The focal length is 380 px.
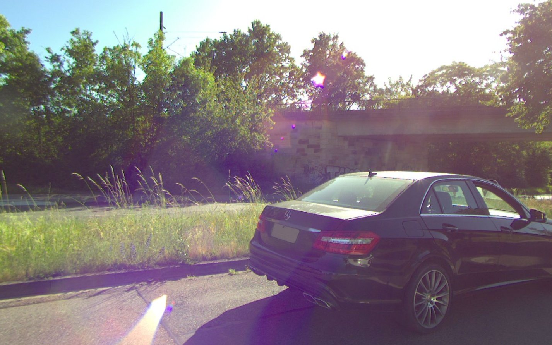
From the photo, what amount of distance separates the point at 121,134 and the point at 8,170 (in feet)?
32.3

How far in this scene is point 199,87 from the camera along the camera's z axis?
24178 mm

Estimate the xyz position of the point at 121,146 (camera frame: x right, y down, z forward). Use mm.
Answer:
(-10201, -1663, 24667)

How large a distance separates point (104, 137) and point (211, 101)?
7485mm

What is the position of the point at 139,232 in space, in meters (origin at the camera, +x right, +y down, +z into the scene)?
(-2.27, 0.96, 6.22)

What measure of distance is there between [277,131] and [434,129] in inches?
469

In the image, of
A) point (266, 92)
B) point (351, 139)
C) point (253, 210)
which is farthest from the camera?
point (266, 92)

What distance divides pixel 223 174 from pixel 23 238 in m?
20.0

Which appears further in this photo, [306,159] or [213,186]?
[306,159]

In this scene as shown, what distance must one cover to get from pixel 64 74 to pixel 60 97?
5.17 ft

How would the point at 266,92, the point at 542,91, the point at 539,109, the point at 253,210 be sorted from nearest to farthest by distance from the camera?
the point at 253,210, the point at 542,91, the point at 539,109, the point at 266,92

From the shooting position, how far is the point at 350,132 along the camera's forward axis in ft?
103

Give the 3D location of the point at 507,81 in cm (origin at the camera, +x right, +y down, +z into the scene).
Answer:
(965, -364, 1646)

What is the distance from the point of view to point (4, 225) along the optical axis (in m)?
5.84

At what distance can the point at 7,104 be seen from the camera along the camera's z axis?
77.9 ft

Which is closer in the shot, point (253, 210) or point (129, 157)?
point (253, 210)

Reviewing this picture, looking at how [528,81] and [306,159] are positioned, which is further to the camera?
[306,159]

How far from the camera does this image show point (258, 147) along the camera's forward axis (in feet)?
87.7

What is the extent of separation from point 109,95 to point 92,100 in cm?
110

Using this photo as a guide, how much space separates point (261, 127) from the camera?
83.5 ft

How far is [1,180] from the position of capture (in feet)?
80.2

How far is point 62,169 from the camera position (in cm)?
2577

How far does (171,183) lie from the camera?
2417cm
